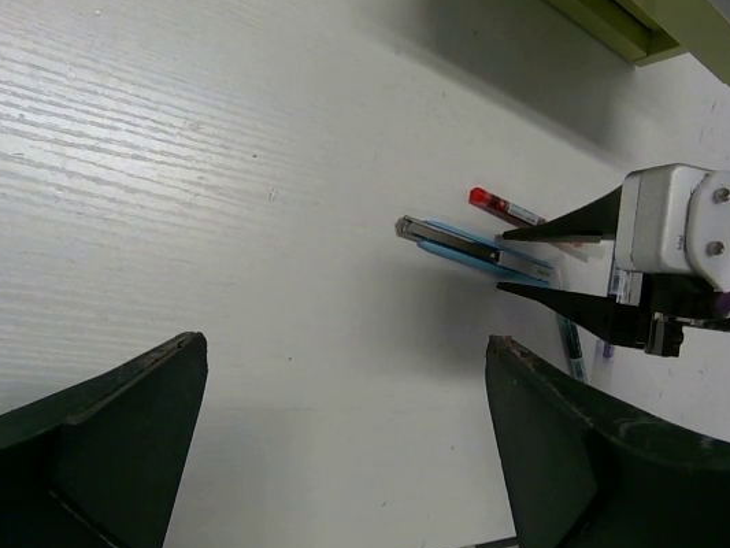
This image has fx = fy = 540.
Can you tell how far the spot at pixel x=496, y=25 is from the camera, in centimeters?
37 centimeters.
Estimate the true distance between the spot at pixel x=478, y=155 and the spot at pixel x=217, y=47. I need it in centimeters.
18 centimeters.
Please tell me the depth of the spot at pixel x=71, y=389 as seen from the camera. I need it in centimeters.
10 centimeters.
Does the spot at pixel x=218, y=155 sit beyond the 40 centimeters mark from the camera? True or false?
False.
